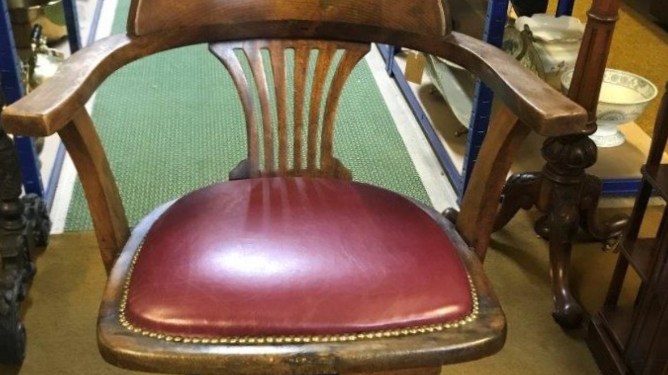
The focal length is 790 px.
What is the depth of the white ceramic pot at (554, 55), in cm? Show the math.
Edge pixels: (554, 15), (554, 87)
Actual size ≈ 17.7 cm
Size in the image = 87 - 15 = 72 px
Distance = focal length · actual size / size in the image = 790 · 17.7 / 72 = 194.2 cm
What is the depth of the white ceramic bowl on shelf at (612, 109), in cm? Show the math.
Edge pixels: (561, 87), (657, 87)
Actual size ≈ 23.6 cm
Size in the image = 657 - 561 = 96 px
Distance = focal length · actual size / size in the image = 790 · 23.6 / 96 = 194.2 cm
